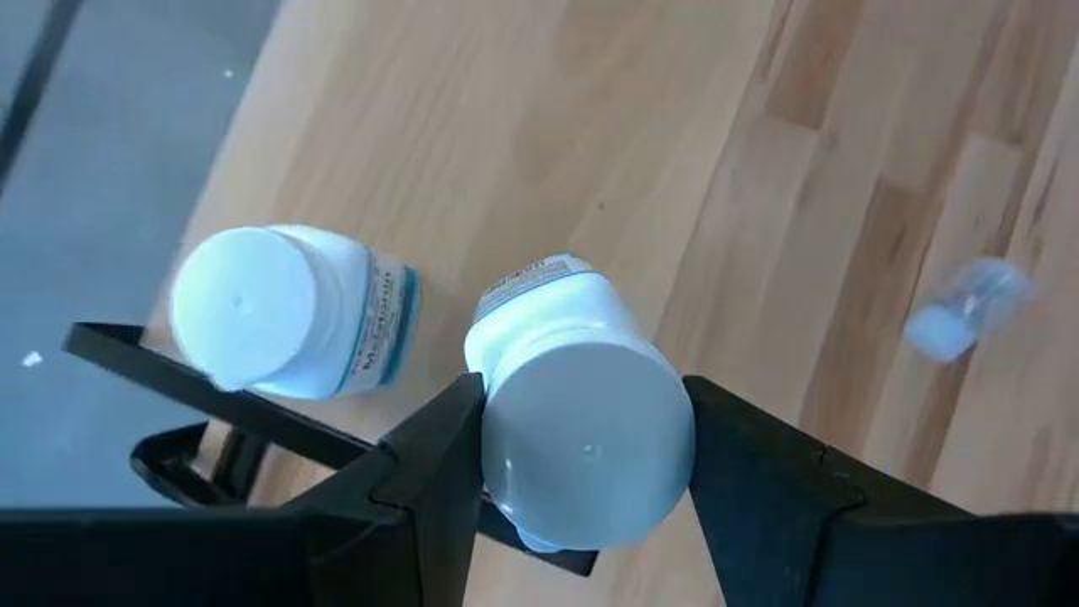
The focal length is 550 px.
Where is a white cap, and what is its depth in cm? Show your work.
Position in the image: (245, 287)
Endpoints: (189, 358), (300, 247)
Span in the image = √((300 − 189)² + (358 − 247)²) = 157 px
Physical span ≈ 4.0 cm
Distance from the camera = focal length × physical span / span in the image = 550 × 4.0 / 157 = 14.0 cm
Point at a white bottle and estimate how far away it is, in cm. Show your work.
Position in the image: (590, 410)
Endpoints: (485, 416), (681, 386)
Span in the image = √((681 − 485)² + (416 − 386)²) = 198 px
Physical span ≈ 3.4 cm
Distance from the camera = focal length × physical span / span in the image = 550 × 3.4 / 198 = 9.4 cm
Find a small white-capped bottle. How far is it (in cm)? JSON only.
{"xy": [975, 304], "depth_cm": 31.5}
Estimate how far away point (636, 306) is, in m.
0.21
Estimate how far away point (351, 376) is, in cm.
16.3
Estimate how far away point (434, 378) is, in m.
0.22
